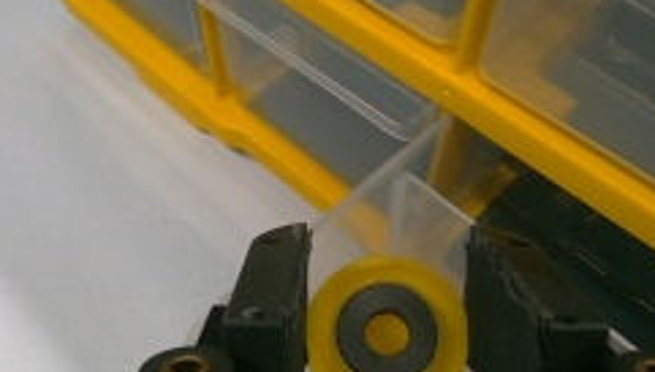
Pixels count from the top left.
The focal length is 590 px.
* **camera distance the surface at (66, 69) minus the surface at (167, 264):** 2.9 inches
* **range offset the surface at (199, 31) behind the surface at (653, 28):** 5.6 inches
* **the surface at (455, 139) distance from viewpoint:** 7.4 inches
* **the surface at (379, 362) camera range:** 3.3 inches
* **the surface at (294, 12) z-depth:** 7.8 inches
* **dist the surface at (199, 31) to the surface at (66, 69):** 4.6 inches
